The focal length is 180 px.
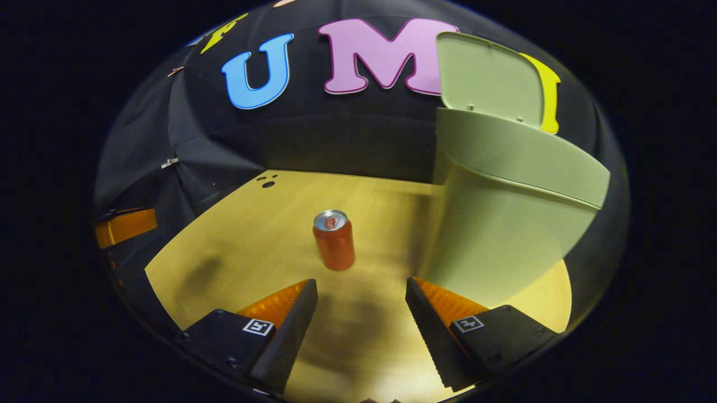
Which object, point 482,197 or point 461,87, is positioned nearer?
point 482,197

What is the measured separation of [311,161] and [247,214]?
1.031 ft

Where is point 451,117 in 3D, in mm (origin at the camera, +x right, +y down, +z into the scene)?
(67, -73, 101)

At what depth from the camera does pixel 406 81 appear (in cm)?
30.9

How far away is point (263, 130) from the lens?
1.742 ft

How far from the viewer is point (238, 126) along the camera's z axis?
1.697ft

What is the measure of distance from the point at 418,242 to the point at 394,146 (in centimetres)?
30.9

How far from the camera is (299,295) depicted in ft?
0.37

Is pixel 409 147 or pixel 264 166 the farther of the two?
pixel 264 166

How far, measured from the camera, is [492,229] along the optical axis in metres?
0.12

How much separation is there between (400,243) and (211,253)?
47.4cm

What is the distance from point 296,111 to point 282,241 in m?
0.42

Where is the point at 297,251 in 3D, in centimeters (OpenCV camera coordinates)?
(-13.0, 10.8, 36.2)

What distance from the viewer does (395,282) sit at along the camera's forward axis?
11.09 inches

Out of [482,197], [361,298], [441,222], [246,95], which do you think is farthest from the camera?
[246,95]

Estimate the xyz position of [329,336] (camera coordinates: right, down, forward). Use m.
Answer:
(-0.042, 0.218, 0.200)

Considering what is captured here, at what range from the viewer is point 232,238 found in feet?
1.30

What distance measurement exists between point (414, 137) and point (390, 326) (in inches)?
19.10

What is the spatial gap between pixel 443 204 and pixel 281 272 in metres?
0.32

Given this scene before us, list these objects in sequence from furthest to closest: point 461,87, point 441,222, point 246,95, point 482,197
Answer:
point 246,95, point 461,87, point 441,222, point 482,197

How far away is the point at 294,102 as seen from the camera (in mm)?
420

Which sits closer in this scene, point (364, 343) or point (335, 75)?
point (364, 343)

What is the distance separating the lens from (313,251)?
1.185 ft
